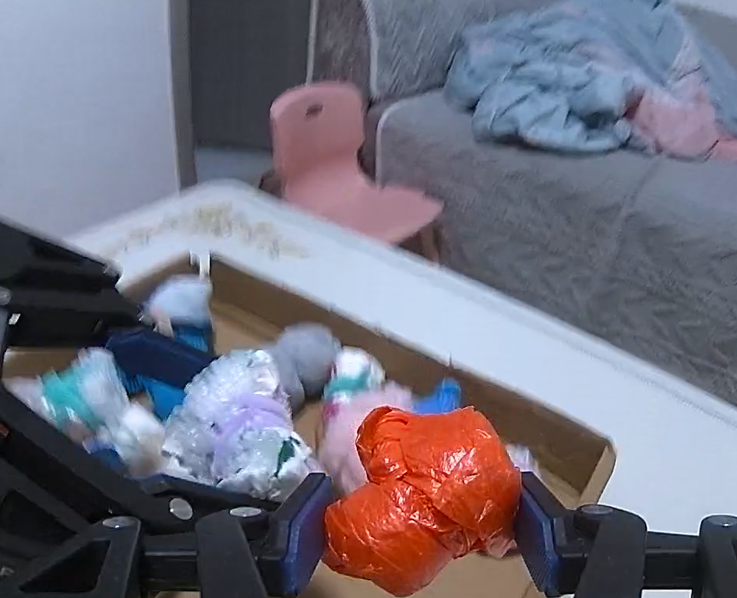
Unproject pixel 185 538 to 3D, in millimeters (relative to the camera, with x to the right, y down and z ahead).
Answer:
(-33, 41, 91)

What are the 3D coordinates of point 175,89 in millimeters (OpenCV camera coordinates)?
(-526, -572, 1436)

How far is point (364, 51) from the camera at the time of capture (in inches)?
48.97

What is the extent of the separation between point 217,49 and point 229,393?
2.300 meters

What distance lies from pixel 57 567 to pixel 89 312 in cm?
10.9

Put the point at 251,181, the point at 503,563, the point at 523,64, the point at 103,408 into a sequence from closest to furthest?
the point at 503,563 → the point at 103,408 → the point at 523,64 → the point at 251,181

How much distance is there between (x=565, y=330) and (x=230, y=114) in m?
2.167

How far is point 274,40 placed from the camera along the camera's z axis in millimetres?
2049

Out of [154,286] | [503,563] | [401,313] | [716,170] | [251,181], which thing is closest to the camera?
[503,563]

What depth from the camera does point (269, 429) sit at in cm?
16.2

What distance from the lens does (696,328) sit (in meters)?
0.960

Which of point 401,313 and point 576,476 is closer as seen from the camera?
point 576,476

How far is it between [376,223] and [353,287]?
692mm

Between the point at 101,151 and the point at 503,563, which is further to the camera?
the point at 101,151

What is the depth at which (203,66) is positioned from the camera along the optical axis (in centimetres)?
220.0

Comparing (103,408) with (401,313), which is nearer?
(103,408)

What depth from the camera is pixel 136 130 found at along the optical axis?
4.569ft

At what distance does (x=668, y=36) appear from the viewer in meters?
1.202

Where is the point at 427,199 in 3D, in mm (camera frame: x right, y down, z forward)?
(125, -216, 1240)

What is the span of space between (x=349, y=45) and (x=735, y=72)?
96.9 centimetres

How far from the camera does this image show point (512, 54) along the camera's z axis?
4.021ft

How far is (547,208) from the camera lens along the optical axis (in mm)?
1080

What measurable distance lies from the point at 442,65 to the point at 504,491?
57.08 inches
